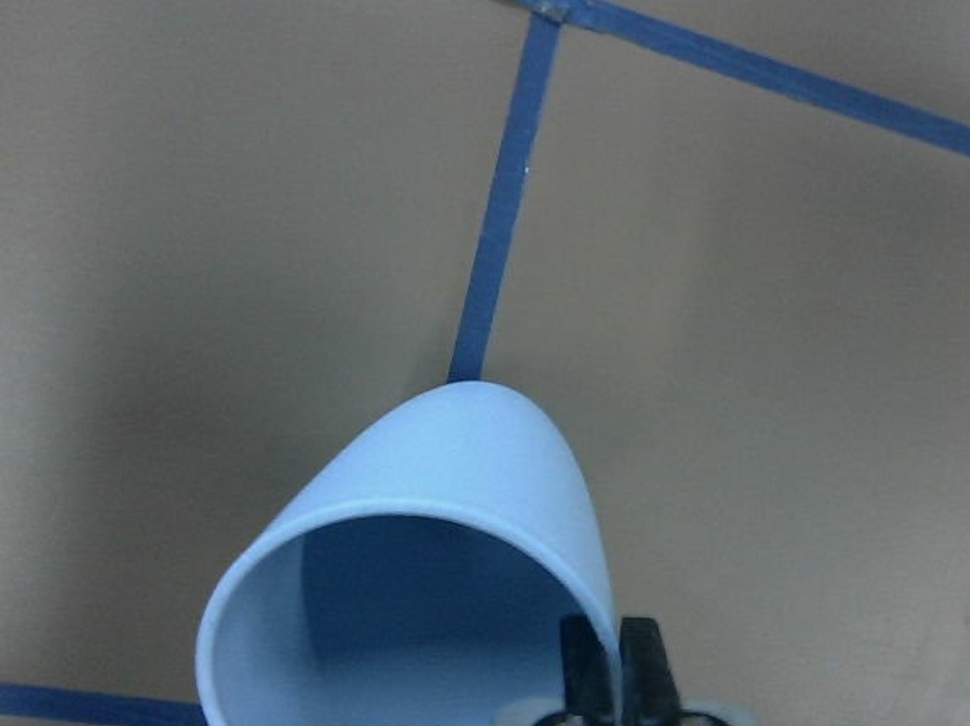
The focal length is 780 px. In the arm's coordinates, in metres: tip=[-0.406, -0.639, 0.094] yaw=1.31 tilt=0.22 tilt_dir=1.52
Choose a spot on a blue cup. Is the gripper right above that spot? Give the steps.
Blue cup: at (446, 537)
Where the gripper would land: (555, 592)
Gap right in the picture ≈ -0.026 m
Gap up in the picture ≈ 0.007 m
Picture right, in the arm's axes = (cos(yaw), sin(yaw)) = (cos(1.31), sin(1.31)) = (0.258, 0.966)
Picture up, in the arm's axes = (-sin(yaw), cos(yaw)) = (-0.966, 0.258)
Move = gap right · picture right + gap up · picture up = -0.026 · (0.258, 0.966) + 0.007 · (-0.966, 0.258) = (-0.013, -0.023) m
New position = tip + move = (-0.406, -0.639) + (-0.013, -0.023) = (-0.419, -0.662) m
Distance to move = √((-0.013)² + (-0.023)²) = 0.026 m
Lined up (within 0.02 m)? 0.026 ≥ 0.02, so no
